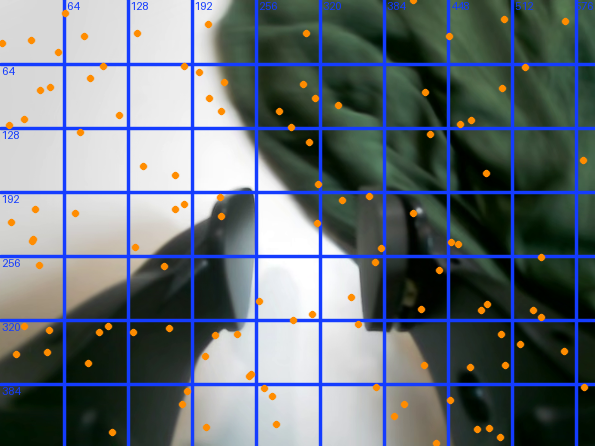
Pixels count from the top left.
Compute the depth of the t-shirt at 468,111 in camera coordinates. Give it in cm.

20.1

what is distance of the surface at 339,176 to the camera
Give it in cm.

18.0

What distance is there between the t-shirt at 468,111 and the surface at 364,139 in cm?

7.7

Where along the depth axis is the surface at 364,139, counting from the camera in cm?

17.8

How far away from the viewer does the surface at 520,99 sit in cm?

22.2

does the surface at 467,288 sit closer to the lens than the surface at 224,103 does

yep

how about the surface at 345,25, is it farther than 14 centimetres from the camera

yep

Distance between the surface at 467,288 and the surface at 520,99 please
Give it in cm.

21.5

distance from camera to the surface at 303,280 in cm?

17.5

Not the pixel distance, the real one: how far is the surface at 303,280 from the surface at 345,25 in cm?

15.2

